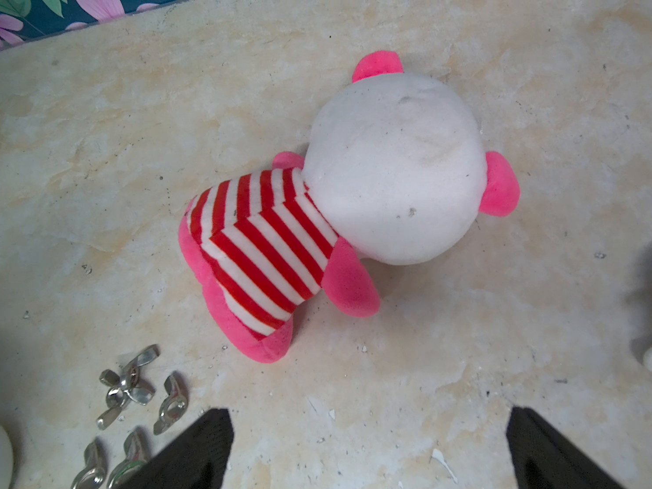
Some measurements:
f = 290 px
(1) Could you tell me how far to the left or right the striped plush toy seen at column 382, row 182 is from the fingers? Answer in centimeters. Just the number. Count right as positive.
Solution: +1.1
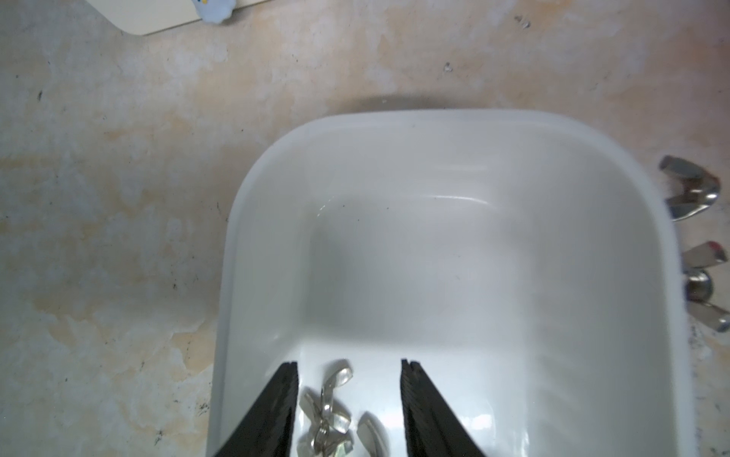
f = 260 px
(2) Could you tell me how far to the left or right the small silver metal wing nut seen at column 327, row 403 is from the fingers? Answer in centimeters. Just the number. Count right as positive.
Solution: -1.7
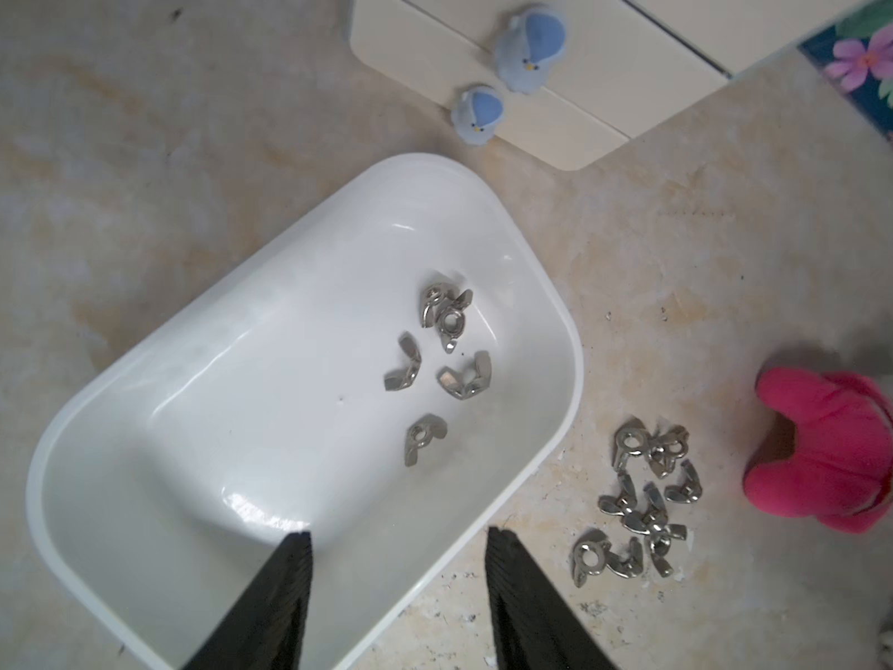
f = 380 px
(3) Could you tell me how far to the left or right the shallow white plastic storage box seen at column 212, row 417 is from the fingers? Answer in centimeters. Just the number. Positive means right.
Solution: -11.3
